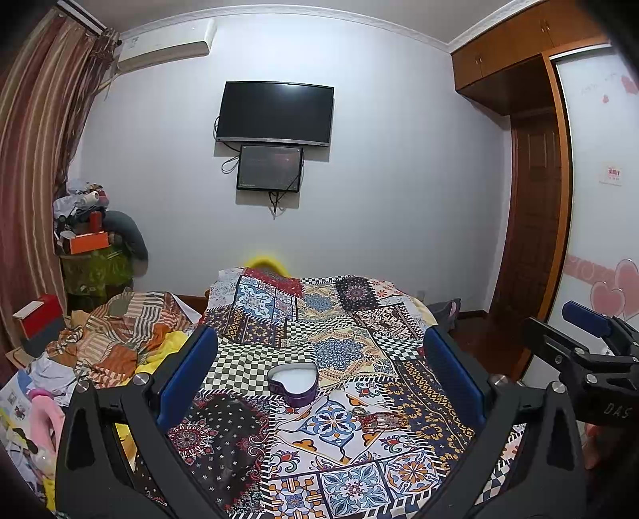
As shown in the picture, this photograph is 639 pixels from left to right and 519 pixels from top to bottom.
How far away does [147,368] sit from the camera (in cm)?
42.4

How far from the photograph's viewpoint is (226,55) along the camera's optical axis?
1227mm

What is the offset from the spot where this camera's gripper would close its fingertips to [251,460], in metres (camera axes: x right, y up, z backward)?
(-0.093, -0.243, -0.110)

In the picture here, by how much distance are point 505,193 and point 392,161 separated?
4.095 feet

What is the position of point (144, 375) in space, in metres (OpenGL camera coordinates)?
(-0.064, -0.043, -0.064)

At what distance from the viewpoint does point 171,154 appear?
1.351 m

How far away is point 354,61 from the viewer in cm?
137.2

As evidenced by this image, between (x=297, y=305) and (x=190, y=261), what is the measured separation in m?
1.075

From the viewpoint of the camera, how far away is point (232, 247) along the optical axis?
5.150 ft

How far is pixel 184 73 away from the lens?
3.959ft

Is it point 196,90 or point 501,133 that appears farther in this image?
point 501,133

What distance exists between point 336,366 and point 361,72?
184.0cm

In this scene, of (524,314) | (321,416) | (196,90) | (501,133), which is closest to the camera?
(321,416)

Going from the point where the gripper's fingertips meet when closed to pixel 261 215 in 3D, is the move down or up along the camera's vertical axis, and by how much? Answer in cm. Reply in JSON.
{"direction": "up", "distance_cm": 30.6}

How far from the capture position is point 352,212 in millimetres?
1635

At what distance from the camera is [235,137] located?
4.399 feet

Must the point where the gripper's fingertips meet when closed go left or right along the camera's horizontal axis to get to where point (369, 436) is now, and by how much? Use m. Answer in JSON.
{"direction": "right", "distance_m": 0.068}

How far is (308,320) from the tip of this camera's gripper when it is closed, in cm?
67.0

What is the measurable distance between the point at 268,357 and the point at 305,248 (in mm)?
1167

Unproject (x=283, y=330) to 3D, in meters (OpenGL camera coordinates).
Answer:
(-0.109, -0.215, -0.697)

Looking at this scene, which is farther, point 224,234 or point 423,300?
point 423,300

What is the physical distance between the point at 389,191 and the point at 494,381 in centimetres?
171.1

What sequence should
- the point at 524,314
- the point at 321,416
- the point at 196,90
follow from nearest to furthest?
the point at 321,416 < the point at 196,90 < the point at 524,314

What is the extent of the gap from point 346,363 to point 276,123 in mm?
1416

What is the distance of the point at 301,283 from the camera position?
1.030 meters

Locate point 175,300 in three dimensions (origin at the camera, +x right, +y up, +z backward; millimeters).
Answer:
(-657, -195, -964)

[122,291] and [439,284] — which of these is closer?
[122,291]
